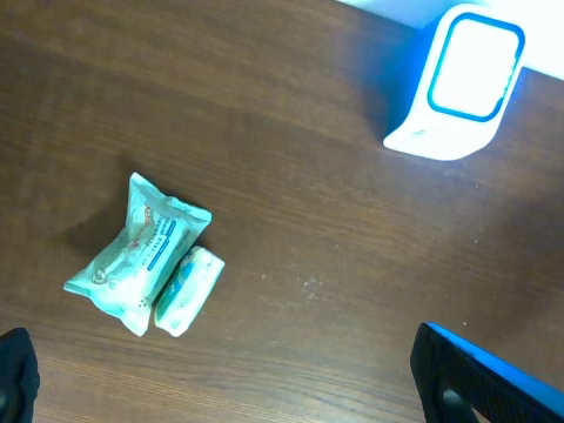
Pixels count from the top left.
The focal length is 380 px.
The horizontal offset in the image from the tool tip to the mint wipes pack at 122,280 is 8.7 centimetres to the left.
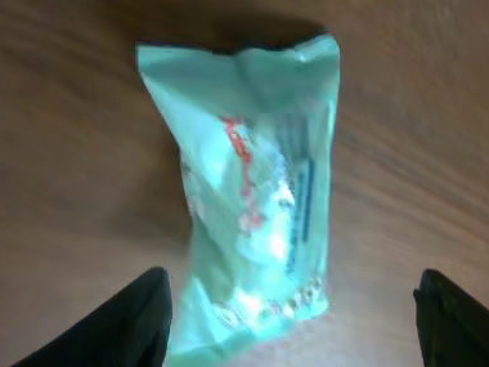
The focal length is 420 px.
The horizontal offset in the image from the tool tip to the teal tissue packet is 1.5 centimetres to the left.
